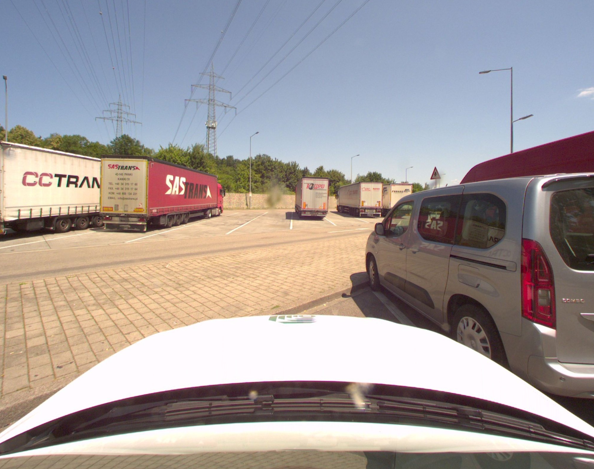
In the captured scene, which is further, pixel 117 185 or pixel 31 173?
pixel 117 185

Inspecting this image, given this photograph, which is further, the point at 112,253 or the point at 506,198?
the point at 112,253

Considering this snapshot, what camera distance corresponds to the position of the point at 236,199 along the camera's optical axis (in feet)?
154

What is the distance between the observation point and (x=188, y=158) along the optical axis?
42.3m

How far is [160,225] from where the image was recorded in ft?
56.1

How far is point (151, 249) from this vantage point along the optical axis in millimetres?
9981

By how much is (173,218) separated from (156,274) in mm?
13680

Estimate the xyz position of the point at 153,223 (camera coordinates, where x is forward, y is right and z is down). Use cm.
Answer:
(1655, -842, -67)

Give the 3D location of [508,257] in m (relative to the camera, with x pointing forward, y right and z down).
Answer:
(2.26, 1.59, 0.17)

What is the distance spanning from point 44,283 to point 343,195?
39221 millimetres

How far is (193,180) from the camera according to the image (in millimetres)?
21189

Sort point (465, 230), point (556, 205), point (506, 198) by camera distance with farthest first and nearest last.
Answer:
point (465, 230), point (506, 198), point (556, 205)

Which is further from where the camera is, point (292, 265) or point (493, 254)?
point (292, 265)

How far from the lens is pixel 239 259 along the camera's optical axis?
296 inches

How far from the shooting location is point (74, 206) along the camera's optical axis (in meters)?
14.8

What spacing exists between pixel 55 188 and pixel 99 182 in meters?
1.84

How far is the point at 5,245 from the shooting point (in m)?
10.7

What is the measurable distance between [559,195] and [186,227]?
18.7 m

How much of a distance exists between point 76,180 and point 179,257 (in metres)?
10.8

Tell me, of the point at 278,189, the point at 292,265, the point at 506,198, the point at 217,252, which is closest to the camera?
the point at 506,198

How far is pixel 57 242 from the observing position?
11.7 meters

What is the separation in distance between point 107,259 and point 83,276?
2.68m

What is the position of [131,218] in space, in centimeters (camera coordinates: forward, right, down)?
(1502, -883, -86)
